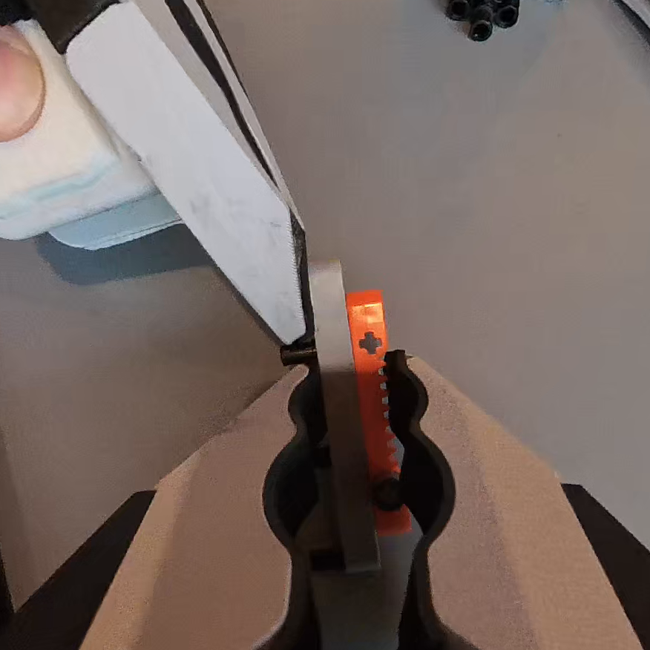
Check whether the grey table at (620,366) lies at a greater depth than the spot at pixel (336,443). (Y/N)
Y

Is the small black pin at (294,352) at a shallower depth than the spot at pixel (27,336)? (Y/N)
Y

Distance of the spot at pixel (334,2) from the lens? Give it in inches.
8.8in

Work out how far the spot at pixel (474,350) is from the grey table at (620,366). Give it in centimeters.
4.0cm

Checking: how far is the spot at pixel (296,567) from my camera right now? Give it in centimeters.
7.7cm

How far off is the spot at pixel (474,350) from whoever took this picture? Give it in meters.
0.162m

